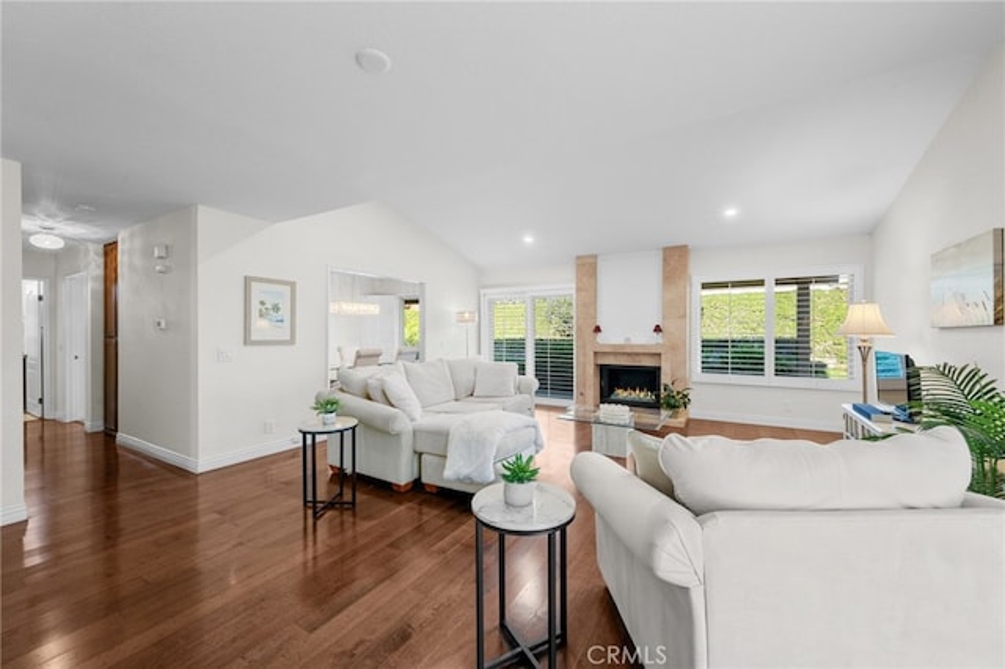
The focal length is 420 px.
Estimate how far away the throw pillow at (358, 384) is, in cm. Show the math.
Edges: (338, 372), (376, 372)
Real size ≈ 34.0 cm
Size in the image = 376 − 338 = 38 px
Depth = focal length × real size ÷ size in the image = 420 × 34.0 ÷ 38 = 375.8 cm
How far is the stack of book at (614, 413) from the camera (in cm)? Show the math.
Edges: (597, 412), (631, 416)
Real size ≈ 33.1 cm
Size in the image = √((631 − 597)² + (416 − 412)²) = 34 px
Depth = focal length × real size ÷ size in the image = 420 × 33.1 ÷ 34 = 408.9 cm
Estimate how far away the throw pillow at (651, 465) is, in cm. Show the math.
Edges: (629, 432), (674, 497)
Real size ≈ 30.0 cm
Size in the image = √((674 − 629)² + (497 − 432)²) = 79 px
Depth = focal length × real size ÷ size in the image = 420 × 30.0 ÷ 79 = 159.5 cm
